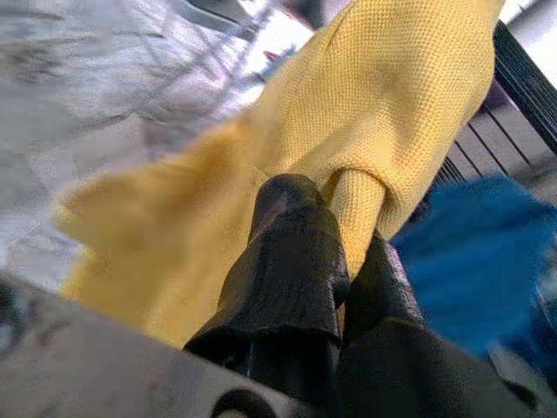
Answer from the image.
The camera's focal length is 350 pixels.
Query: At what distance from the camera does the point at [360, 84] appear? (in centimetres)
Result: The depth is 9.6 centimeters.
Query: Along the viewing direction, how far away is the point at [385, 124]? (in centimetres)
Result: Somewhere near 8.4 centimeters.
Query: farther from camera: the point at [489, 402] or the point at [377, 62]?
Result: The point at [377, 62] is deeper.
